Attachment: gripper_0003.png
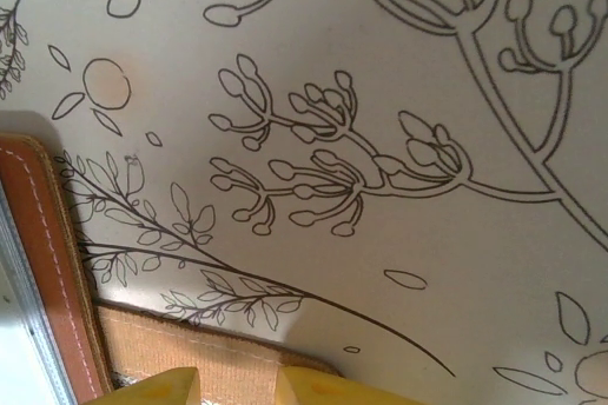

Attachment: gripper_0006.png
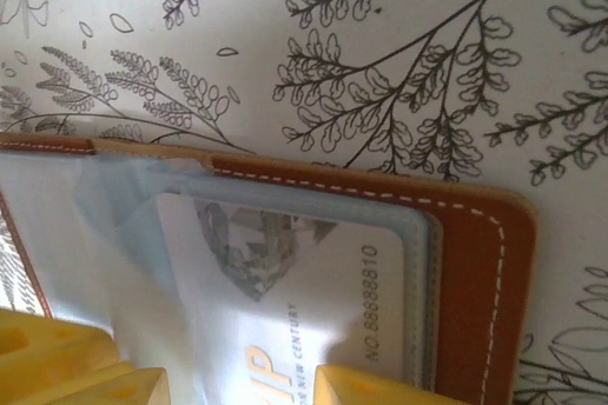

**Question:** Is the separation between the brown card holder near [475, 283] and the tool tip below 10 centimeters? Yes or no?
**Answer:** yes

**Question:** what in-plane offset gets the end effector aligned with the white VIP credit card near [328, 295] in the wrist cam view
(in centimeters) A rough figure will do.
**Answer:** right by 2 centimeters, then up by 2 centimeters

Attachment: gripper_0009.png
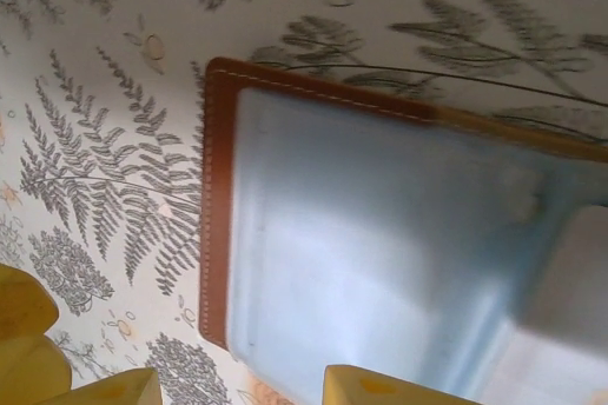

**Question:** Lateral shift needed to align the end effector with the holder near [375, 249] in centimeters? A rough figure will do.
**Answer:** right by 3 centimeters

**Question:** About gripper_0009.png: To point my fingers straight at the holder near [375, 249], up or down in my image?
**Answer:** up

